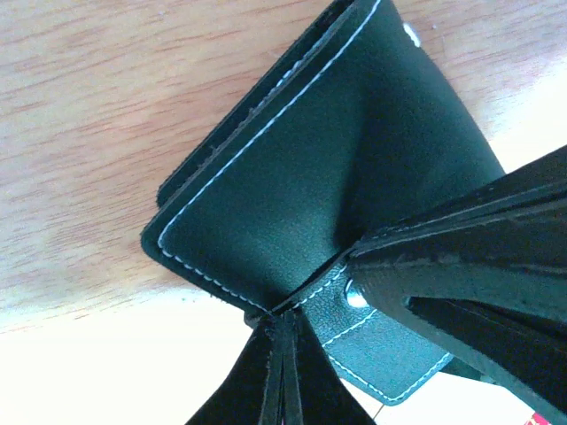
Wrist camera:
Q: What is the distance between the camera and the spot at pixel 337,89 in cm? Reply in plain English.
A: Depth: 7.2 centimetres.
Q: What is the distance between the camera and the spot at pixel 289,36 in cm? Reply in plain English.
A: Depth: 8.2 centimetres.
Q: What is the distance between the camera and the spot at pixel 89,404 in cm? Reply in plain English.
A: Depth: 11.0 centimetres.
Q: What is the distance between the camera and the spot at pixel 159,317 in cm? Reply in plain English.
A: Depth: 10.3 centimetres.
